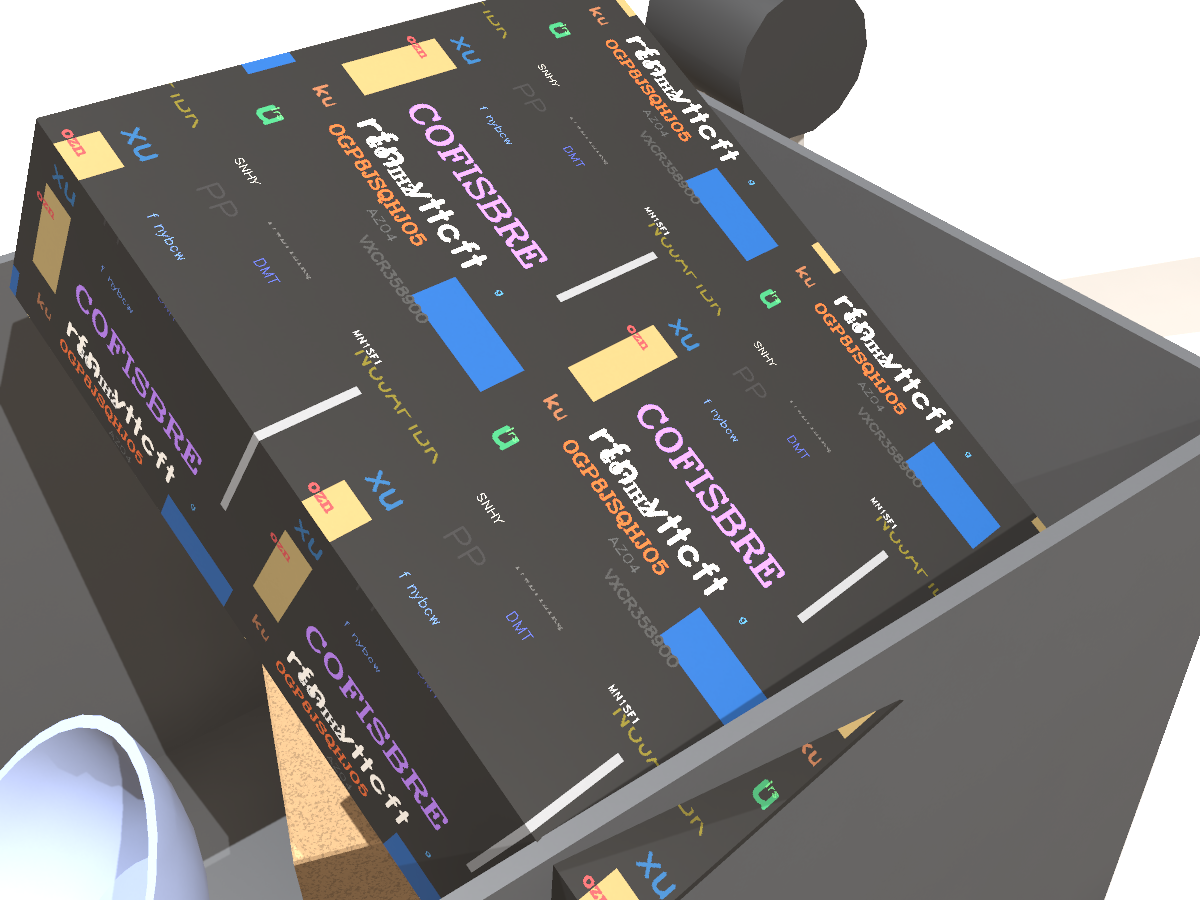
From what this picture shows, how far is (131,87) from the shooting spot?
1010mm

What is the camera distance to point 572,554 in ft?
0.892

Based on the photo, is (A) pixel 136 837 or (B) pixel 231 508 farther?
(A) pixel 136 837

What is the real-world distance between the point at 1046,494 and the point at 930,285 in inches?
2.75

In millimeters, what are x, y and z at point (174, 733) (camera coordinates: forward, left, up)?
(528, 161, -108)

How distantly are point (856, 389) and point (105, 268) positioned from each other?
168 mm

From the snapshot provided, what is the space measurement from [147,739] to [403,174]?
12.03 inches

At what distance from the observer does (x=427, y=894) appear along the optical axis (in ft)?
0.926

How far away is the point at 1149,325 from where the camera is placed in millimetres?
747

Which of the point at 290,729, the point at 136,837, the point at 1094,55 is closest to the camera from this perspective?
the point at 136,837

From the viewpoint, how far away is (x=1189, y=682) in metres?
0.552

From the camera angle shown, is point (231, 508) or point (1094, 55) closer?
point (231, 508)

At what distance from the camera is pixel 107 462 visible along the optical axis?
1.474 ft

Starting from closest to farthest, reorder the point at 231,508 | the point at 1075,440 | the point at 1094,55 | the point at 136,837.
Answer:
the point at 231,508, the point at 136,837, the point at 1075,440, the point at 1094,55

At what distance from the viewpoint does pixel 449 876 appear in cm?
27.1

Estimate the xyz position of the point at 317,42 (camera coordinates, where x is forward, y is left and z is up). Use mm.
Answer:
(1067, 216, 312)

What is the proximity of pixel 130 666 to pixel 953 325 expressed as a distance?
0.308 metres

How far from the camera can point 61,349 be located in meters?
0.305

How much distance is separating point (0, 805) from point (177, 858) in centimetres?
8.3

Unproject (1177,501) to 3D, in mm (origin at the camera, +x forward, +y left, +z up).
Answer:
(325, -135, -12)

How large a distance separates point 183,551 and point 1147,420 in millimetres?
316

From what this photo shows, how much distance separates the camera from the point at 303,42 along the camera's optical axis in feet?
3.502

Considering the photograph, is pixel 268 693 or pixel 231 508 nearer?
pixel 231 508
